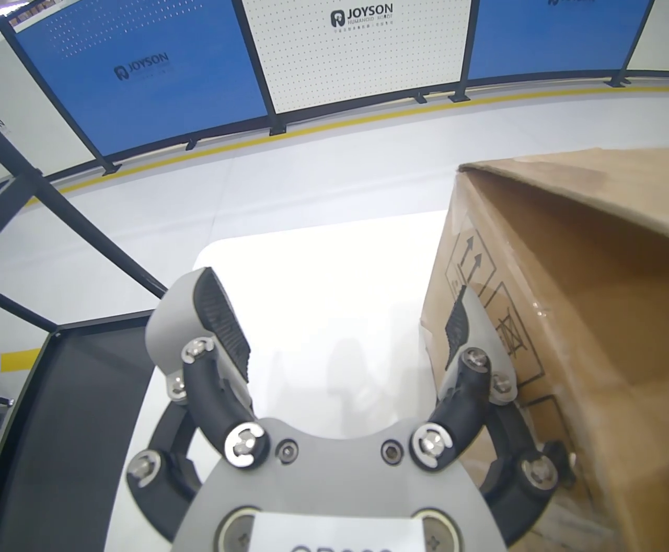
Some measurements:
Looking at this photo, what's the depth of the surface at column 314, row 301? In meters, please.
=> about 0.274 m
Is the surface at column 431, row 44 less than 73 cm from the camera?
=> no
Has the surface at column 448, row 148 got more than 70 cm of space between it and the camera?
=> yes
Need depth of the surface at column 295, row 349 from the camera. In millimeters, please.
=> about 246 mm
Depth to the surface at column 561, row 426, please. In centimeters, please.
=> about 7.1 cm
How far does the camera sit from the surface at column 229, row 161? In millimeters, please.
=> about 1791 mm
